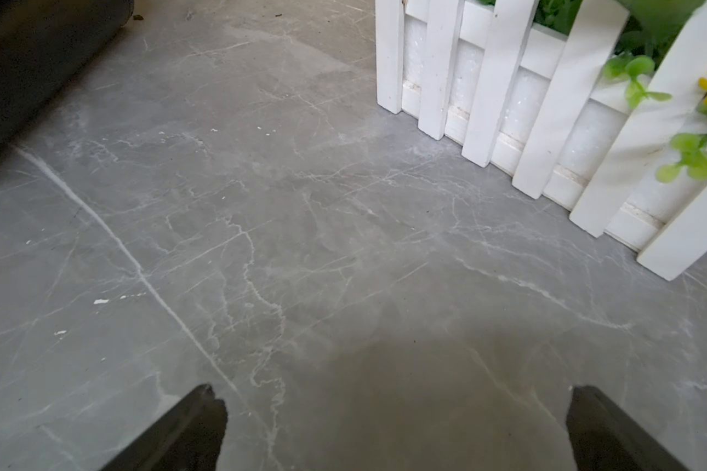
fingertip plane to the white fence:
126 millimetres.
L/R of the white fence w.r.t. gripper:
Right.
